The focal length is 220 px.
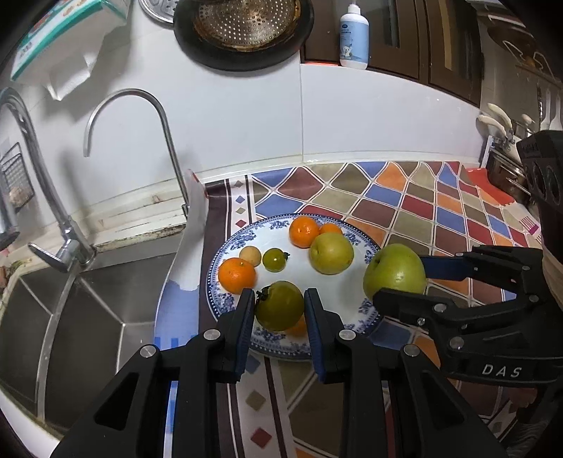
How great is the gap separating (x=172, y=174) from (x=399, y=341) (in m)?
0.450

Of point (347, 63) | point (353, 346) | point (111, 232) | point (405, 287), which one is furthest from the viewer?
point (111, 232)

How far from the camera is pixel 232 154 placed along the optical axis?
0.382m

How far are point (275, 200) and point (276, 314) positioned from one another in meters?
0.306

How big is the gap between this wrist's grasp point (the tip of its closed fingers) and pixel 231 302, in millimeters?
114

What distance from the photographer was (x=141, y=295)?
27.4cm

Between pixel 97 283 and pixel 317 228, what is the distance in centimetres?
39.7

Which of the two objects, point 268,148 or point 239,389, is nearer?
point 239,389

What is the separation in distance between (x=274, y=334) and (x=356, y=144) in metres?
0.413

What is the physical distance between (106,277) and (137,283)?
0.088m

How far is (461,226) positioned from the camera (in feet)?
1.019

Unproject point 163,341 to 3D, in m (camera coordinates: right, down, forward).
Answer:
(-0.135, 0.119, 0.207)

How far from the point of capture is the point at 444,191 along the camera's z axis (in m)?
0.416

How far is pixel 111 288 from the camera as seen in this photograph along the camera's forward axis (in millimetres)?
282

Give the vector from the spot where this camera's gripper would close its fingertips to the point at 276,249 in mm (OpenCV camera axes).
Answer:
(-3, -23, 131)

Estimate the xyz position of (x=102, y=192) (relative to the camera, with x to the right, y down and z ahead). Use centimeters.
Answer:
(-38.3, -10.2, 34.5)

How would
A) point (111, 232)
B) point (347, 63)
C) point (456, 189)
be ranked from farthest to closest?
1. point (456, 189)
2. point (111, 232)
3. point (347, 63)

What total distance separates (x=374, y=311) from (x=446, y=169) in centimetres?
53.3

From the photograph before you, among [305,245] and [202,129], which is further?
[202,129]

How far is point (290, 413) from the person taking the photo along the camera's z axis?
0.142 meters

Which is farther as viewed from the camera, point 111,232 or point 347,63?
point 111,232

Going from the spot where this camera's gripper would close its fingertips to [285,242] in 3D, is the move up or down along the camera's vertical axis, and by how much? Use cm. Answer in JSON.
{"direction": "up", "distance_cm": 3.0}

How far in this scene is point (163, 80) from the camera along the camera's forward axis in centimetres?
25.5

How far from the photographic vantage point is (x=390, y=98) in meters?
0.356

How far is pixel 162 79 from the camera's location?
25.4 centimetres

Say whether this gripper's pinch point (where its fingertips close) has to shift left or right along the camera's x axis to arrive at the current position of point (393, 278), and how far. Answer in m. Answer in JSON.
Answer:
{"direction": "right", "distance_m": 0.076}

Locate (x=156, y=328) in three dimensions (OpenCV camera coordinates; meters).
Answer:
(-0.146, 0.106, 0.212)
